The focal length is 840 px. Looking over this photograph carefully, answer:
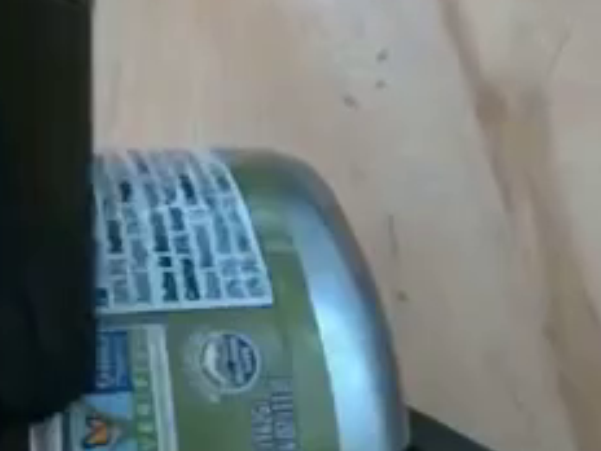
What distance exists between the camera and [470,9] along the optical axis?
8.39 inches

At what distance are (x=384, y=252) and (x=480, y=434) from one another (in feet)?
0.143

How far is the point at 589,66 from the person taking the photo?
0.195 m

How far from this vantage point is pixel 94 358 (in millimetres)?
73

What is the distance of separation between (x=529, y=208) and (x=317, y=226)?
0.096 meters

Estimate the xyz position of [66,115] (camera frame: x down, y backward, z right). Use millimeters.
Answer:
(-10, -71, -20)

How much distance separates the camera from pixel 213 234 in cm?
9.1

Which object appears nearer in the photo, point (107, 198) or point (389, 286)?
point (107, 198)

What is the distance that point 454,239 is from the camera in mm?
182

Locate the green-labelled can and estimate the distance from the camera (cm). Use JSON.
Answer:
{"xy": [211, 436], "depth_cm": 7.9}

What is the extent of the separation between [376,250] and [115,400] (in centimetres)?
11.4

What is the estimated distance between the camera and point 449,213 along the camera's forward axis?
186 mm

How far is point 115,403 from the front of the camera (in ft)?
0.255

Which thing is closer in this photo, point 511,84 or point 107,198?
point 107,198

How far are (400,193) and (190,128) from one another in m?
0.060

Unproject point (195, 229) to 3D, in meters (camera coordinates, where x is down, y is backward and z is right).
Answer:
(0.000, -0.091, -0.012)

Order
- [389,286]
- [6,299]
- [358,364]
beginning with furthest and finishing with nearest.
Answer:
[389,286]
[358,364]
[6,299]

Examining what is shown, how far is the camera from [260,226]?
0.093m
